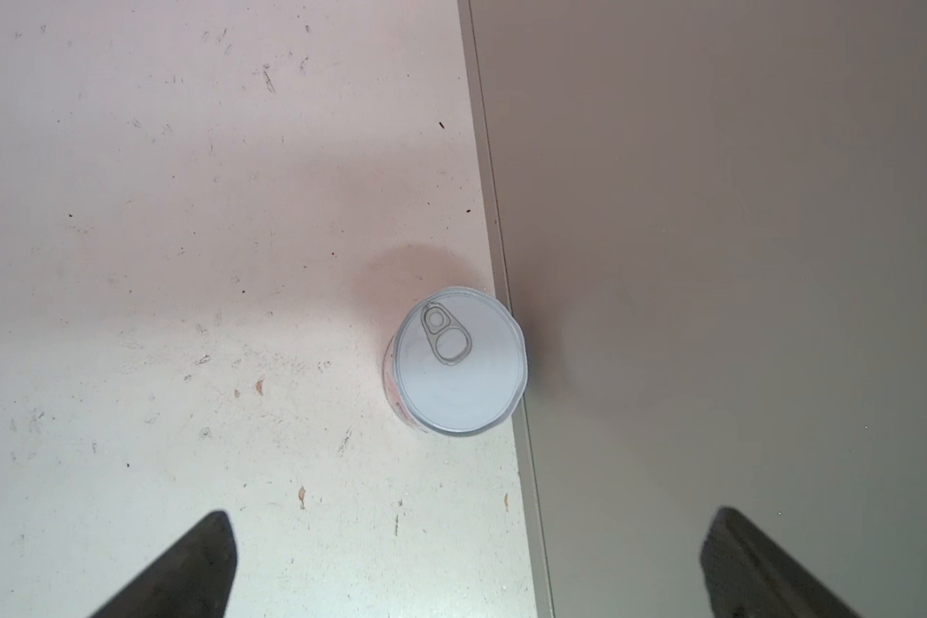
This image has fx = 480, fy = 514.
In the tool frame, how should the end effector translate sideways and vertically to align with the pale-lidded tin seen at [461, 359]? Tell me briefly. It's 0.1 centimeters left and 6.7 centimeters down.
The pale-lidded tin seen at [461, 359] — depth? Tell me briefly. 25.4 centimeters or so.
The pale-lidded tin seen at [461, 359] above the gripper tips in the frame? Yes.
